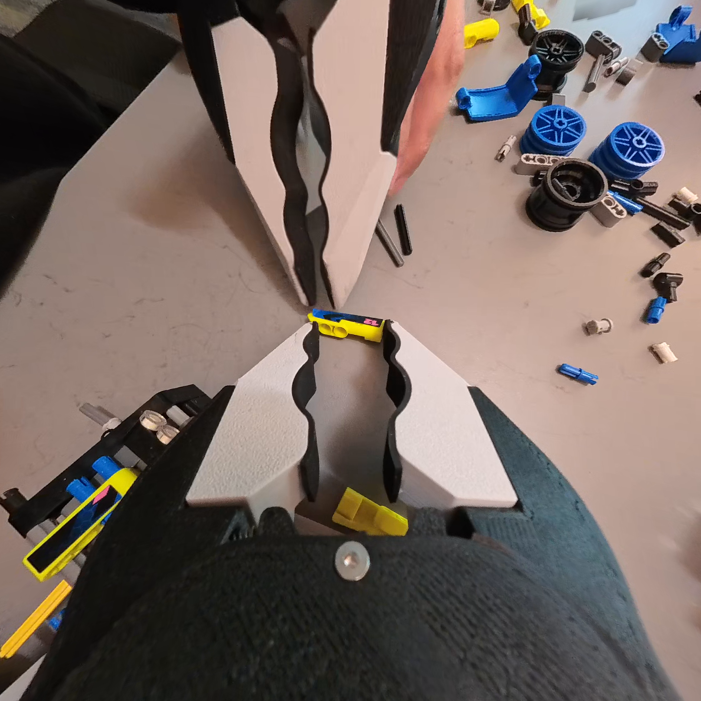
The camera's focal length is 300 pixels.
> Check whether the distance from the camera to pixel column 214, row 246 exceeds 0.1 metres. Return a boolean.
true
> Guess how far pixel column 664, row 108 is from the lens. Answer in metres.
About 0.193 metres.
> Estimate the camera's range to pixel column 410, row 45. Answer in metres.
Roughly 0.088 metres from the viewpoint.
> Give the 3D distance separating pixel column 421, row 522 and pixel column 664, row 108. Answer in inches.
~11.8 inches
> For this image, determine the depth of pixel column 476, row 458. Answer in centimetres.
7.1 centimetres from the camera.
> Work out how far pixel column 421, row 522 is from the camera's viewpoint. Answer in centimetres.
5.8 centimetres from the camera.
